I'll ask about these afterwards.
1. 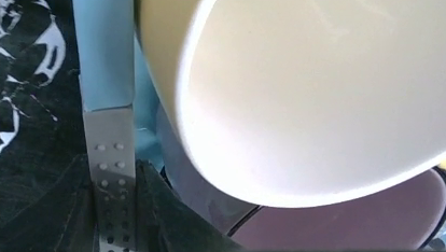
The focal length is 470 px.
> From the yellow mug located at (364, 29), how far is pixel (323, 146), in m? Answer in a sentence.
The estimated distance from pixel (323, 146) to the yellow mug located at (364, 29) is 0.027m.
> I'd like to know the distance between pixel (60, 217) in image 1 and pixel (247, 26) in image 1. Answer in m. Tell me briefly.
Straight-line distance, pixel (60, 217) in image 1 to pixel (247, 26) in image 1: 0.056m.
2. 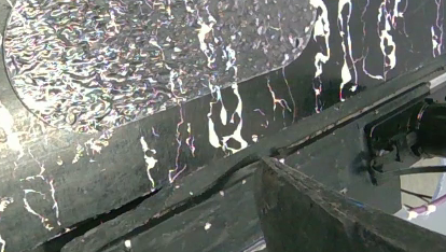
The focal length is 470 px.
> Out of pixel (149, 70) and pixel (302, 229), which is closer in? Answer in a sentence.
Between pixel (302, 229) and pixel (149, 70), the nearer to the camera turns out to be pixel (302, 229).
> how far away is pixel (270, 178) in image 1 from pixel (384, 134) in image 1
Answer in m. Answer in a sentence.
The distance from pixel (384, 134) in image 1 to pixel (270, 178) in image 1 is 0.030m.
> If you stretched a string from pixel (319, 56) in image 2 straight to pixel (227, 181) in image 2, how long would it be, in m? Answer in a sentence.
Between pixel (319, 56) in image 2 and pixel (227, 181) in image 2, the distance is 0.154m.
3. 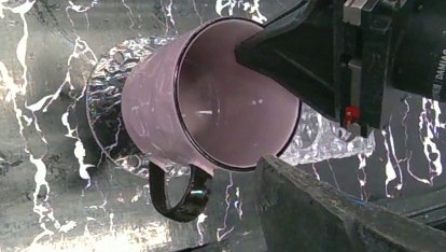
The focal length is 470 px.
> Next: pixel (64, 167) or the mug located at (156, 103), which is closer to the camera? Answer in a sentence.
In this photo, of pixel (64, 167) and the mug located at (156, 103), the one closer to the camera is the mug located at (156, 103).
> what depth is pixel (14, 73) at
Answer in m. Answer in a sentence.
Pixel (14, 73) is at a depth of 0.315m.
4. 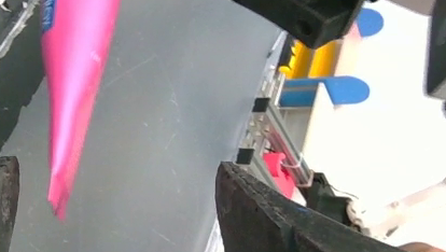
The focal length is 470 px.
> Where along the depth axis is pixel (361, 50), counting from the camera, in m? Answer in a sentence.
The picture puts pixel (361, 50) at a depth of 2.897m.
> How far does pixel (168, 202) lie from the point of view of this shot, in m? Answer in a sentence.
From the lens, pixel (168, 202) is about 0.624m away.
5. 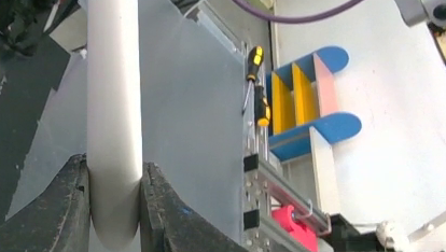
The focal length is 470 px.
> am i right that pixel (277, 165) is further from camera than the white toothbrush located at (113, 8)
yes
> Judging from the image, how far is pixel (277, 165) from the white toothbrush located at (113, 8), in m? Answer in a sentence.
A straight line from pixel (277, 165) to the white toothbrush located at (113, 8) would be 2.584m long.
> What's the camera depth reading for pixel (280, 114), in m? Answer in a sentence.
Along the camera's viewing axis, pixel (280, 114) is 2.865m out.
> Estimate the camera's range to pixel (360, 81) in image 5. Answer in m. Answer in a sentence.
Pixel (360, 81) in image 5 appears at a camera distance of 2.785m.
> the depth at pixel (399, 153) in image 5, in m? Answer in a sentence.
The picture puts pixel (399, 153) in image 5 at a depth of 2.395m.
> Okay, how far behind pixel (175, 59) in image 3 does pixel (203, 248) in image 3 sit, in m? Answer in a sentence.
Pixel (203, 248) in image 3 sits deeper in the scene than pixel (175, 59) in image 3, by 0.140m.
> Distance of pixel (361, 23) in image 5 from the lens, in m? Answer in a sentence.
The z-distance from the camera to pixel (361, 23) in image 5 is 3.053m.
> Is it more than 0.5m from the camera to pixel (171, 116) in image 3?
no
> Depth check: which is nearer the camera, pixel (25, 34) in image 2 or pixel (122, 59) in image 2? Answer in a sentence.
Of pixel (25, 34) in image 2 and pixel (122, 59) in image 2, the shallower in depth is pixel (25, 34) in image 2.
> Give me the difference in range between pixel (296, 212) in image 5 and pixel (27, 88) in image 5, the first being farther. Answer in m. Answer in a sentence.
Seen from the camera, pixel (296, 212) in image 5 lies further off than pixel (27, 88) in image 5 by about 0.440m.
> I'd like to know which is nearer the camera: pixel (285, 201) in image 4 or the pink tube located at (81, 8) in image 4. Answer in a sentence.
Of pixel (285, 201) in image 4 and the pink tube located at (81, 8) in image 4, the shallower in depth is pixel (285, 201) in image 4.
